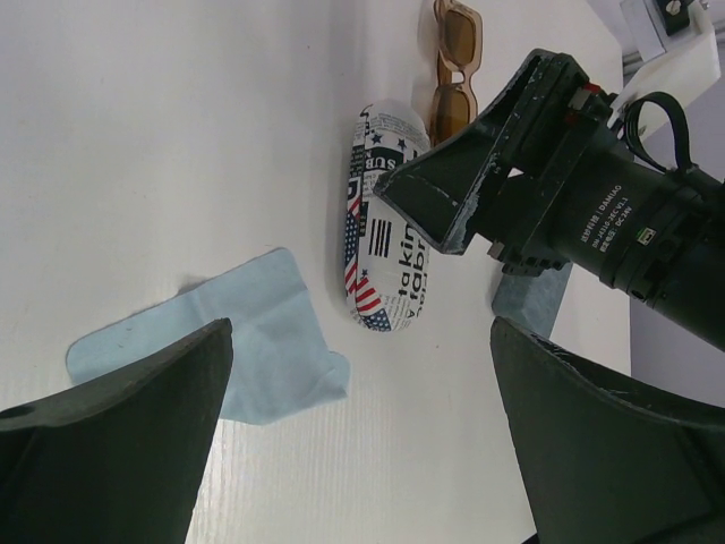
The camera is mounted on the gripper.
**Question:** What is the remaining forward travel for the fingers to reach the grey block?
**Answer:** 15.9 centimetres

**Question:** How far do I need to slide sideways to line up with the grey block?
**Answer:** right 15.8 centimetres

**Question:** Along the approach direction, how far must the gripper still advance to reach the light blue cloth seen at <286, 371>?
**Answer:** 4.0 centimetres

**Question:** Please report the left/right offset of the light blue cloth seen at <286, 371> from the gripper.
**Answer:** left 4.4 centimetres

